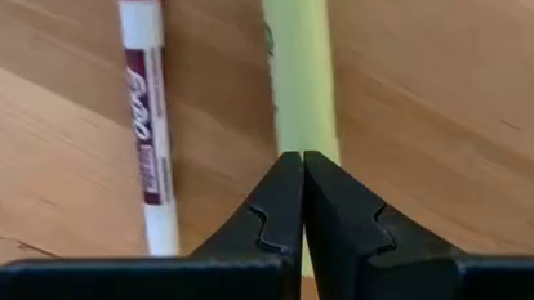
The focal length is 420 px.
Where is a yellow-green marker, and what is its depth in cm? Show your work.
Pixel: (292, 18)
Edge pixels: (263, 15), (326, 10)
Size in pixels = sqrt((326 - 263)^2 + (15 - 10)^2) = 63 px
True size: about 1.7 cm
Distance from the camera = focal length * true size / size in pixels = 420 * 1.7 / 63 = 11.3 cm
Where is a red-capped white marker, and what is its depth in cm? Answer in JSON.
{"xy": [141, 57], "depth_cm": 11.9}
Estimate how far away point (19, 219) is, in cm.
14.3
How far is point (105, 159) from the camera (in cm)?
13.7
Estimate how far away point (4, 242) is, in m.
0.146
